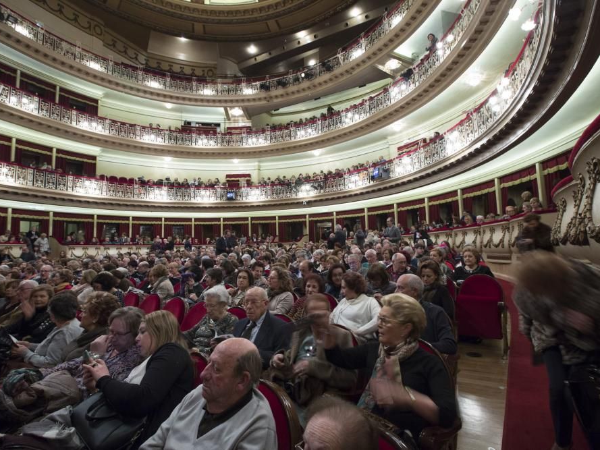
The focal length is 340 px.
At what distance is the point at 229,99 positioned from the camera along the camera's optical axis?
19.0 meters

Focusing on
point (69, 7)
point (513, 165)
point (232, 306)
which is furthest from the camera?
point (69, 7)

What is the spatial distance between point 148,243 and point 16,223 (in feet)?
16.8

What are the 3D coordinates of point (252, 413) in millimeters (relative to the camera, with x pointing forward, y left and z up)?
(1395, 198, -785)

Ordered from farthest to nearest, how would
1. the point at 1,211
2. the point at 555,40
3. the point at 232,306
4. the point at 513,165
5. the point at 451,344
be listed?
the point at 1,211 > the point at 513,165 > the point at 555,40 > the point at 232,306 > the point at 451,344

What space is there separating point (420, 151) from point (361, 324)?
11.0m

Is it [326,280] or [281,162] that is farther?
[281,162]

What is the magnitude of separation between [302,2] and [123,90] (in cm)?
1095

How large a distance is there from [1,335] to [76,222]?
15.4 meters

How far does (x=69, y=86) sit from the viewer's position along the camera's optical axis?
15939mm

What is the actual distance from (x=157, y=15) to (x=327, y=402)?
2413 centimetres

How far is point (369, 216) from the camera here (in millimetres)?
16649

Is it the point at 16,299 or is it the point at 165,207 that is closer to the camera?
the point at 16,299

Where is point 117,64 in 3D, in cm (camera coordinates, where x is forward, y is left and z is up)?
(1725, 945, 832)

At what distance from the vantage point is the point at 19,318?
317 centimetres

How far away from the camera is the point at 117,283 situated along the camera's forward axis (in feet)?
14.5

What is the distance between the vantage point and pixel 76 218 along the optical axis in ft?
51.0

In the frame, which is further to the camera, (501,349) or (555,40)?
(555,40)

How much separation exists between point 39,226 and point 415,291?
17.0 meters

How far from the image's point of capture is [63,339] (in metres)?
2.63

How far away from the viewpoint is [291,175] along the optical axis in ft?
65.6

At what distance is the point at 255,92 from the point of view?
63.5 ft

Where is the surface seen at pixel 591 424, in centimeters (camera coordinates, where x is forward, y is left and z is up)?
(140, -120, -82)
